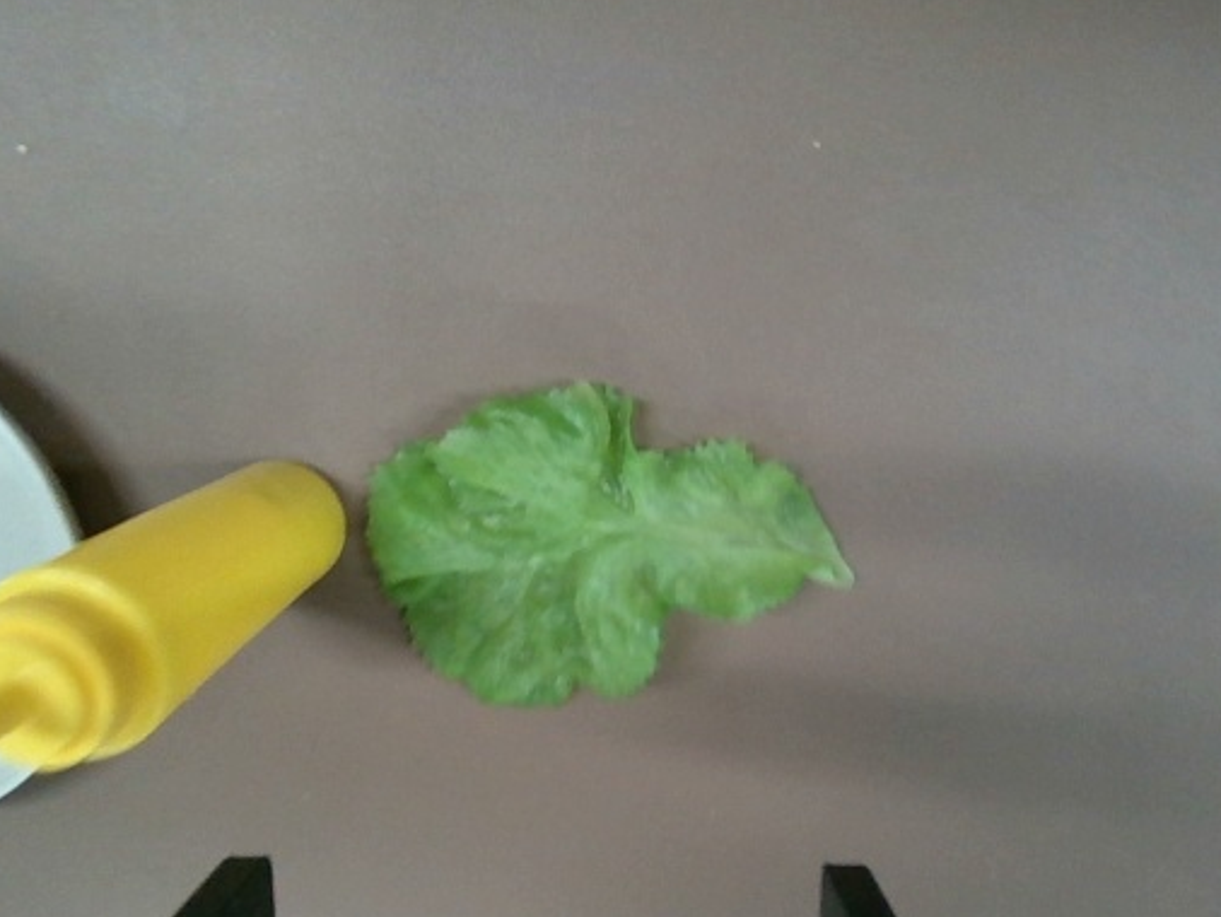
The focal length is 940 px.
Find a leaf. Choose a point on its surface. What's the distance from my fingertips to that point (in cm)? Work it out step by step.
Where the fingertips would meet: pixel (554, 884), depth ≈ 16.4 cm
Leaf: pixel (587, 541), depth ≈ 32.4 cm
Ahead = object depth - fingertip depth = 32.4 - 16.4 = 16.0 cm
Right of the fingertips ≈ 0.1 cm
Down from the fingertips ≈ -6.1 cm
Distance = sqrt(ahead^2 + right^2 + down^2) = sqrt(16.0^2 + 0.1^2 + (-6.1)^2) = 17.1 cm
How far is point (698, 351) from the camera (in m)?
0.322
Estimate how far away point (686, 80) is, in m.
0.299
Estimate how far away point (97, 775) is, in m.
0.378
